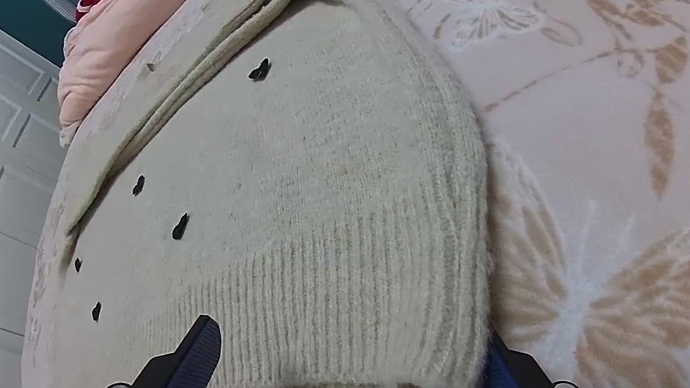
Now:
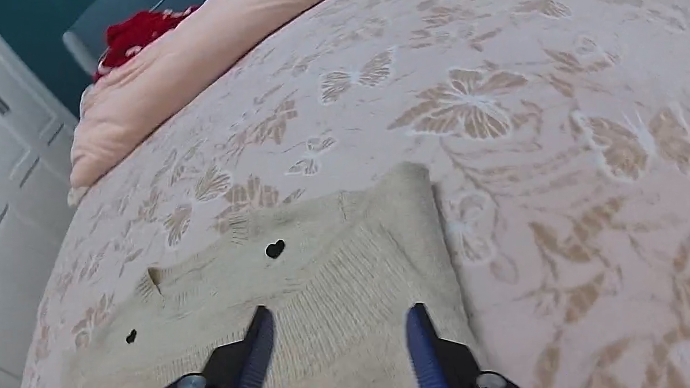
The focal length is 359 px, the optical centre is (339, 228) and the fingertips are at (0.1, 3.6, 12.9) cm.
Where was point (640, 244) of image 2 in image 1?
out of view
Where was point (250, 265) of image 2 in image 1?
[231, 94]
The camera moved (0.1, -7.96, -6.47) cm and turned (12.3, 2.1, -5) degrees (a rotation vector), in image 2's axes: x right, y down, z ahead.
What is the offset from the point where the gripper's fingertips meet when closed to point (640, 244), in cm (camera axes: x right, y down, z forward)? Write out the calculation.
Match in image 1: out of view, so can't triangulate
Estimated depth ≈ 16.3 cm
Right of the camera ≈ 18.6 cm
Down from the camera ≈ 1.0 cm
Offset = (right, down, depth) − fingertips = (18.6, 1.0, 16.3) − (0.1, 3.6, 12.9) = (18.5, -2.6, 3.4) cm
Would the fingertips close on that exact spot? no
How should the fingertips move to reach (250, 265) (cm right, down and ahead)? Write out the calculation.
Match in image 1: (231, 94)
Lens distortion: too large to triangulate
Estimated depth ≈ 32.2 cm
Right of the camera ≈ -8.3 cm
Down from the camera ≈ 3.5 cm
Offset = (right, down, depth) − fingertips = (-8.3, 3.5, 32.2) − (0.1, 3.6, 12.9) = (-8.4, -0.1, 19.3) cm
Would the fingertips close on that exact spot? no
